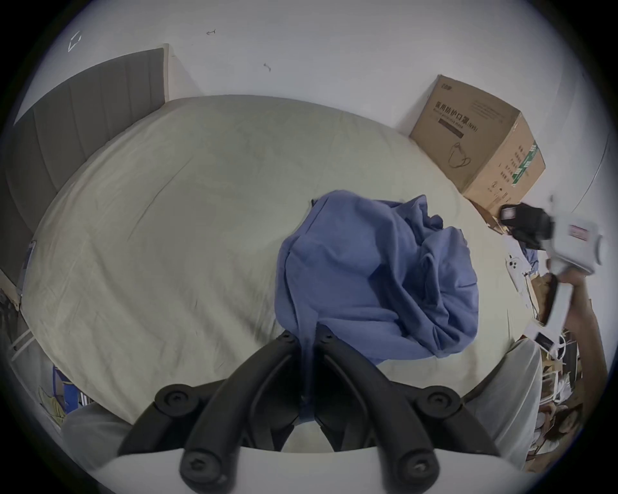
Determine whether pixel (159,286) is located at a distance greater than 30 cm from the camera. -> No.
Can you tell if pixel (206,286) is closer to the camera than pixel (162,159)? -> Yes.
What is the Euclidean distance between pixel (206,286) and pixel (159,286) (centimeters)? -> 6.1 cm.
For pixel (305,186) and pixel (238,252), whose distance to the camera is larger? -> Pixel (305,186).
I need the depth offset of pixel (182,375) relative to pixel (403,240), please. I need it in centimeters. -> -9.7 cm.
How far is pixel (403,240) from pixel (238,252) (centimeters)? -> 20.8 cm.
